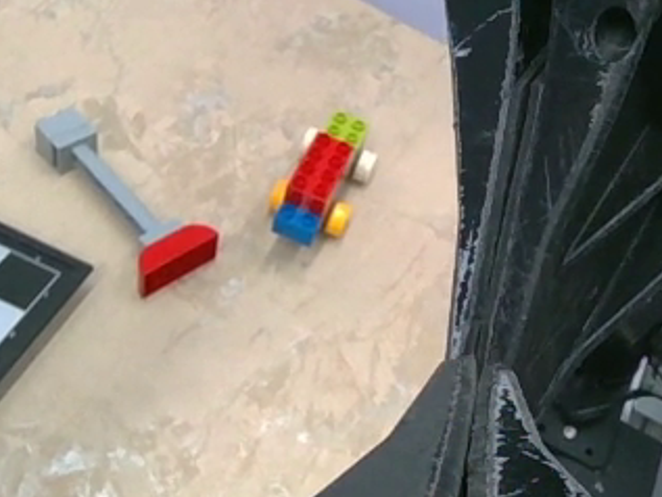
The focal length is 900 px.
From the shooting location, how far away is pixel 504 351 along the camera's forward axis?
158 millimetres

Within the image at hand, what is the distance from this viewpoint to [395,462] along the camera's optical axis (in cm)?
10.1

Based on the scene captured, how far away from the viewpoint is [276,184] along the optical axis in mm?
742

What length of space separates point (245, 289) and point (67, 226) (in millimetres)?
134

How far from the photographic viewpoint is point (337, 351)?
68.2cm

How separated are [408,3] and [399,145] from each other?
0.19m

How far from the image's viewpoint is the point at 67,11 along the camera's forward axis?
0.84 metres

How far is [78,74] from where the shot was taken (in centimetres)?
79.7

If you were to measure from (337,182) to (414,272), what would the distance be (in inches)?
4.07

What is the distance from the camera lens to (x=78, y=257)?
0.69 meters

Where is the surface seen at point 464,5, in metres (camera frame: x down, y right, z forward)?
(-0.046, 0.025, 0.168)

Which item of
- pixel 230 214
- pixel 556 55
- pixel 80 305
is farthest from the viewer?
pixel 230 214

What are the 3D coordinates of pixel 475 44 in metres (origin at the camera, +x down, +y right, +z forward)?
(-0.039, 0.027, 0.168)

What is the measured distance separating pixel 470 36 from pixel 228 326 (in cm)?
53.0

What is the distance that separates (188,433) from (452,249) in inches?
10.35

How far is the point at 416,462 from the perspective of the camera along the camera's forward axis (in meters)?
0.10

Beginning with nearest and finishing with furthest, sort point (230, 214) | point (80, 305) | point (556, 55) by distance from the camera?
point (556, 55), point (80, 305), point (230, 214)

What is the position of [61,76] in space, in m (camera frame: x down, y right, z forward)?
(-0.141, -0.213, 0.791)

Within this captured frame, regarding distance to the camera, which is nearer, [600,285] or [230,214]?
[600,285]

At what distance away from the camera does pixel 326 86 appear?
0.84 meters

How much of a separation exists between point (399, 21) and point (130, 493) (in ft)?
1.79

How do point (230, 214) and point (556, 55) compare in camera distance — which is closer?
point (556, 55)
